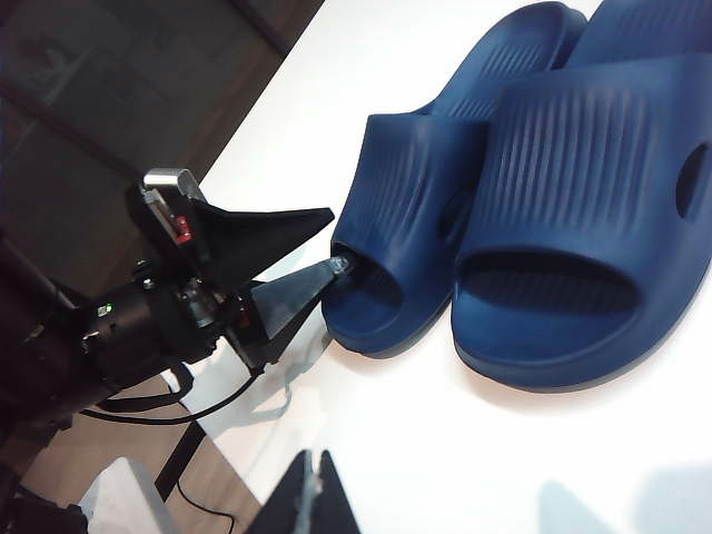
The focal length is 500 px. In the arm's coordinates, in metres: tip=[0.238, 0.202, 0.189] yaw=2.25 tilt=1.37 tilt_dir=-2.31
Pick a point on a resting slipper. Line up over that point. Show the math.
Resting slipper: pixel (586, 249)
Going straight down, the gripper lands: below the picture
Offset right in the picture ≈ 0.046 m
Offset up in the picture ≈ 0.116 m
Picture right, in the arm's axes = (cos(yaw), sin(yaw)) = (cos(2.25), sin(2.25)) = (-0.628, 0.778)
Picture up, in the arm's axes = (-sin(yaw), cos(yaw)) = (-0.778, -0.628)
Move = offset right × picture right + offset up × picture up = 0.046 × (-0.628, 0.778) + 0.116 × (-0.778, -0.628) = (-0.119, -0.037) m
Goal = tip + move = (0.238, 0.202) + (-0.119, -0.037) = (0.119, 0.165) m
Distance to move = √((-0.119)² + (-0.037)²) = 0.125 m
Already lined up (within 0.02 m)? 0.125 ≥ 0.02, so no
